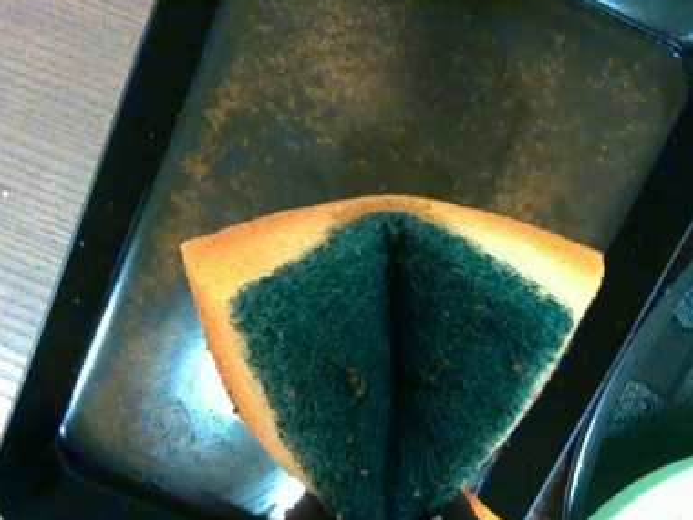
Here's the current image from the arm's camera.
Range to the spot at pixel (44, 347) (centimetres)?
21.5 centimetres
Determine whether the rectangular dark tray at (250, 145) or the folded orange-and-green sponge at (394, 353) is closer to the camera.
the folded orange-and-green sponge
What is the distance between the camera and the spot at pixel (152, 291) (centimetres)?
24.2 centimetres
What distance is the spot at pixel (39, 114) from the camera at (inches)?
9.2 inches
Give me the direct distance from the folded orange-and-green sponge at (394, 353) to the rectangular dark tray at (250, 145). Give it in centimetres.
16.9 centimetres
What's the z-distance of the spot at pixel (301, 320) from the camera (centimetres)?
7.1 centimetres
